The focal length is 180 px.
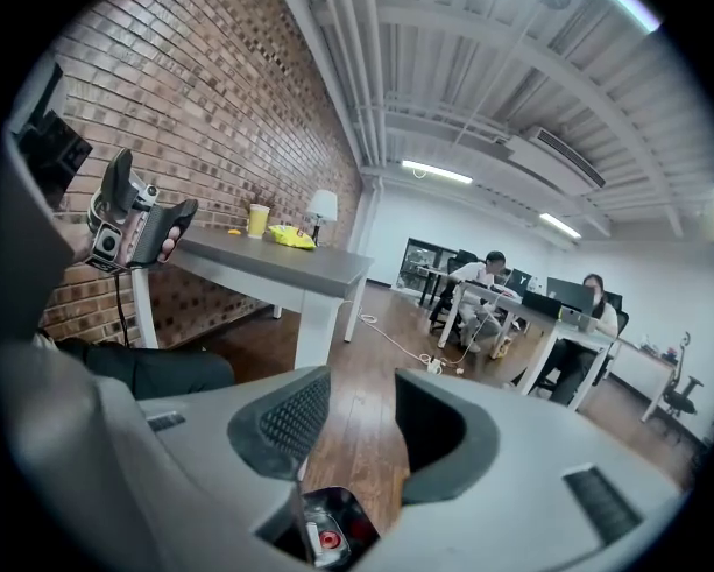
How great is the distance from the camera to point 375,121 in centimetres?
190.9

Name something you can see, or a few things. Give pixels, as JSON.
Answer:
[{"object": "brick wall", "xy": [198, 128]}, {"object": "bin", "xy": [326, 536]}]

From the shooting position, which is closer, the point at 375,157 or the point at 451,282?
the point at 451,282

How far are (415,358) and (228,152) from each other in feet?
6.562

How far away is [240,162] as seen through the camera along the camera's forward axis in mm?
817

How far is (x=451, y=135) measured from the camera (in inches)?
71.92

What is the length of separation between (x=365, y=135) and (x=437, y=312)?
2.829 metres

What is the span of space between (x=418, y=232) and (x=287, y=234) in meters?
3.872

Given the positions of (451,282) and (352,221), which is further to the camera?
(352,221)

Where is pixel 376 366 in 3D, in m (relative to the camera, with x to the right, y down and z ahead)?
(0.146, 0.601, 1.245)

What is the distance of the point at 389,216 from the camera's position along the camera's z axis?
12.925ft

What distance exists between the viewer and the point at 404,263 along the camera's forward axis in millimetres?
4156

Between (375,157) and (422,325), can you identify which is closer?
(422,325)

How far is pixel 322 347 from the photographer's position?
0.282m

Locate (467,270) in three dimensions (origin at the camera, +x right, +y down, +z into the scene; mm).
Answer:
(1205, -163, 1728)

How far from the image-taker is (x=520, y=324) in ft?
11.102

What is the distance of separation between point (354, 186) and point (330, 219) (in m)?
2.743

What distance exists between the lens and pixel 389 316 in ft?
7.730
